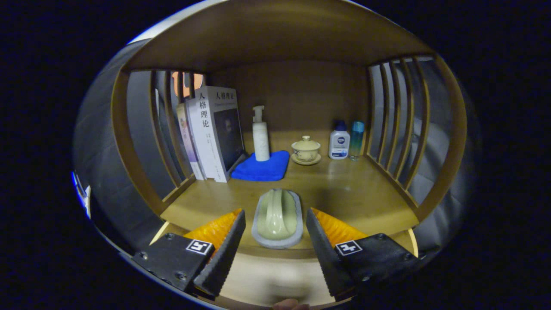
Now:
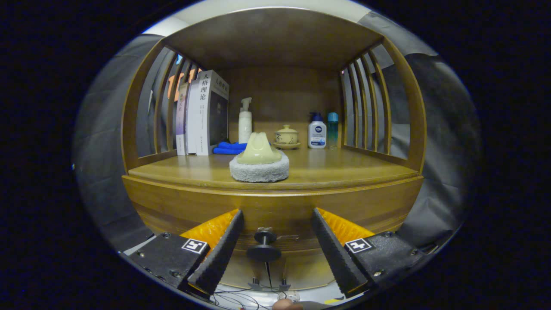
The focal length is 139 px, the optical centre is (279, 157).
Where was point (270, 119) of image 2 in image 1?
[287, 127]
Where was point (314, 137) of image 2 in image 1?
[335, 149]
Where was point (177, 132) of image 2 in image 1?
[189, 159]
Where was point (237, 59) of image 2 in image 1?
[237, 58]
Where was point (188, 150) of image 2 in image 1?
[206, 175]
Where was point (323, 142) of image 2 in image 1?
[345, 153]
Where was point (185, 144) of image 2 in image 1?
[202, 171]
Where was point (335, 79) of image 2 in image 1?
[363, 74]
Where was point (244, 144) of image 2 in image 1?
[262, 170]
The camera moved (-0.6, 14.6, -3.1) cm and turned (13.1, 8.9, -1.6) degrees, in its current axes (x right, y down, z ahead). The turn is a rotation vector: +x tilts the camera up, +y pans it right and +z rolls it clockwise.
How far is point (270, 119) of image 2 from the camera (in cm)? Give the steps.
In image 1: (287, 127)
Lens distortion: too large to triangulate
Estimated depth ≈ 46.9 cm
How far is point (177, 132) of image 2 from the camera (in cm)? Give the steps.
In image 1: (189, 159)
Lens distortion: too large to triangulate
Estimated depth ≈ 30.0 cm
